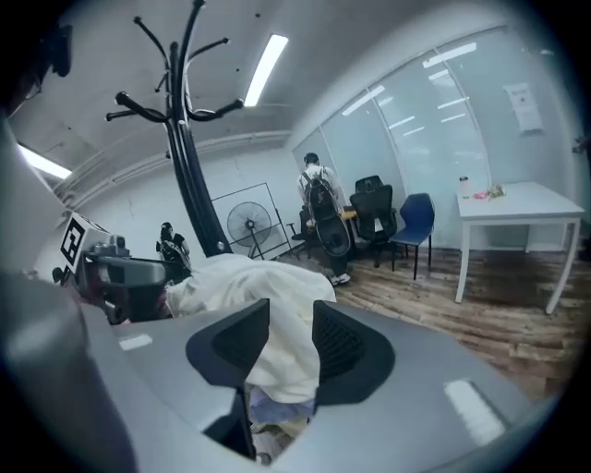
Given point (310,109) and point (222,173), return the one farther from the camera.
point (222,173)
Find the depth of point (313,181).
143 centimeters
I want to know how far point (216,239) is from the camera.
23 centimeters
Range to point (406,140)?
126 centimeters
